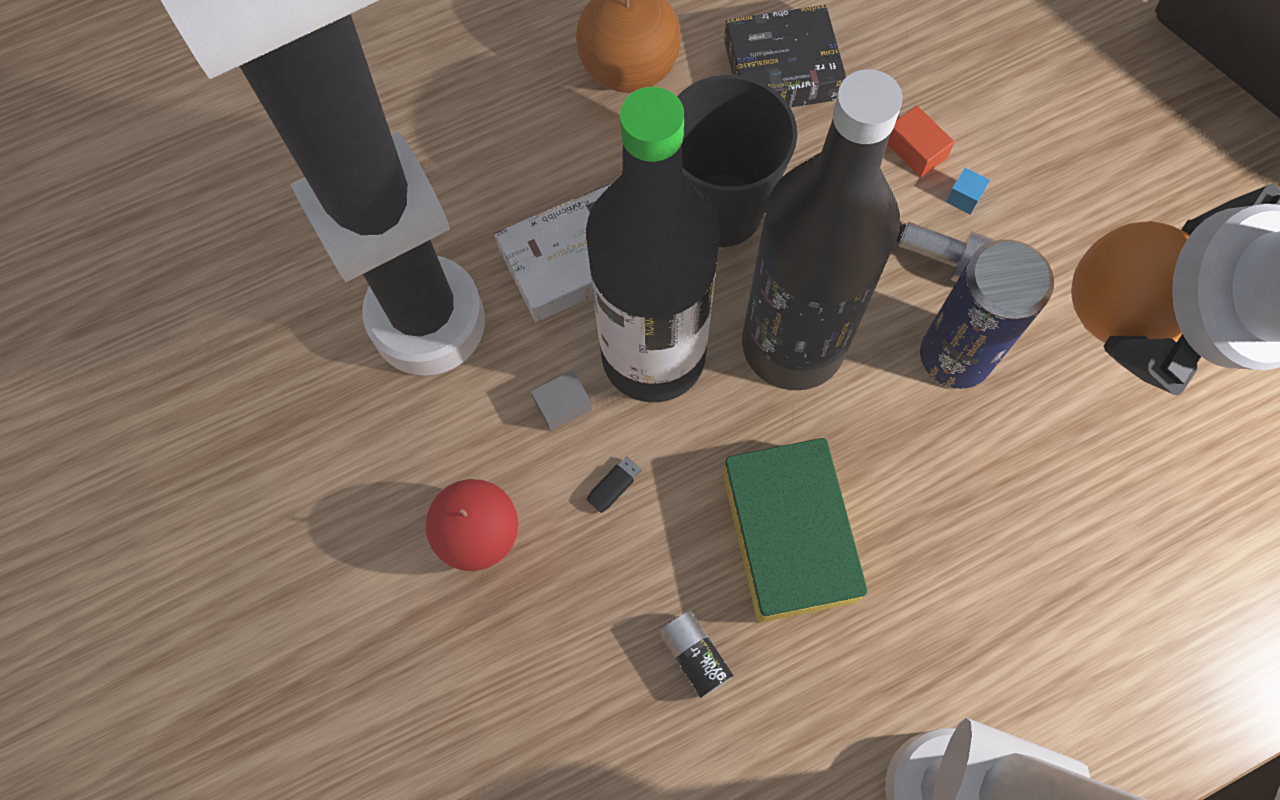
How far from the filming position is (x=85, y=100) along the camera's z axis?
0.88 meters

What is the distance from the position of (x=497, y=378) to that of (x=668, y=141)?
12.65 inches

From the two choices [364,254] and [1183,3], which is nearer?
[364,254]

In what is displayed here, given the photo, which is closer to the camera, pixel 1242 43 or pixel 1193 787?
pixel 1193 787

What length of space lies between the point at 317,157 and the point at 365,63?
5.7 centimetres

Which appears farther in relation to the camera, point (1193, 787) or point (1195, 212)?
point (1195, 212)

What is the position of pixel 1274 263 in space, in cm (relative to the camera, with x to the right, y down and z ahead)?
(29.7, -6.4, 51.2)

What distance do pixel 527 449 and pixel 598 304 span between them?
14.8 cm

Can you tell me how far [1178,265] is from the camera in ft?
1.81

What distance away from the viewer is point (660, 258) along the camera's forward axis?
59.0 centimetres

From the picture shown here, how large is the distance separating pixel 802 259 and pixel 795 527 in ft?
0.64

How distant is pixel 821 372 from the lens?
0.76 meters

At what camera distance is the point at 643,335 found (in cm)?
66.7

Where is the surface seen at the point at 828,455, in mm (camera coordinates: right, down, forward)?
(126, 37, 733)

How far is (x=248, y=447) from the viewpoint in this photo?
776mm

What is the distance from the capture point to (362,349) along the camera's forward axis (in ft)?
2.62

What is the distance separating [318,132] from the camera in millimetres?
471
